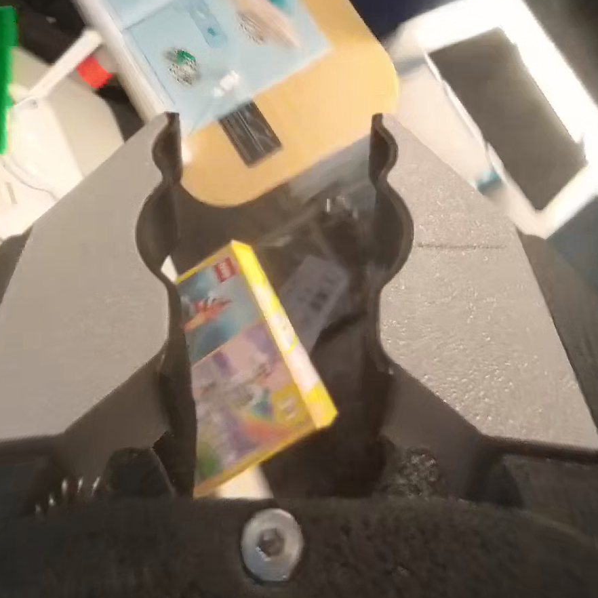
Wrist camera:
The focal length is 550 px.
How much further away from here is the lego box @ <246, 361> than the spot at pixel <526, 23>? [inches] No need to be exact. Reply in plain English.
It's 5 inches deeper.
Is the separation between the light blue instruction booklet @ <211, 36> and the camera under 10 inches?
No.
Estimate the distance from the camera to the spot at pixel <380, 83>. [inches] No need to be exact. Reply in plain English.
Close to 20 inches.
